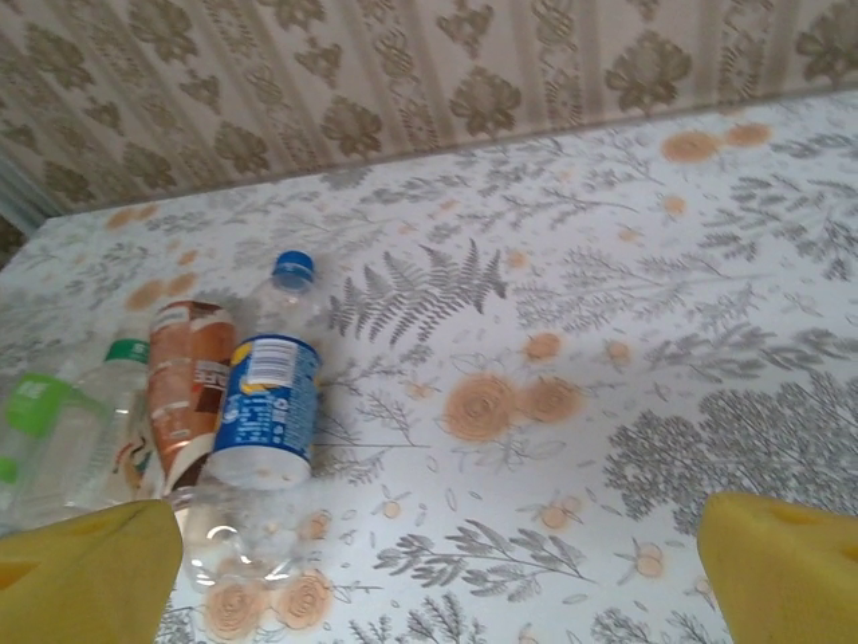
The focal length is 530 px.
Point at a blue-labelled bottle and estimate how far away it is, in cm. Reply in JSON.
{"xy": [263, 436], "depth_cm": 28.2}
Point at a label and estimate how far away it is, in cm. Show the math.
Position in the image: (270, 403)
Edge pixels: (227, 390), (316, 403)
Span in pixels = sqrt((316 - 227)^2 + (403 - 390)^2) = 90 px
Physical span ≈ 5.2 cm
Depth = focal length * physical span / span in pixels = 530 * 5.2 / 90 = 30.6 cm
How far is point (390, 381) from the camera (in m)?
0.349
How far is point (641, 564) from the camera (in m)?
0.240
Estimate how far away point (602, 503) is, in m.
0.262
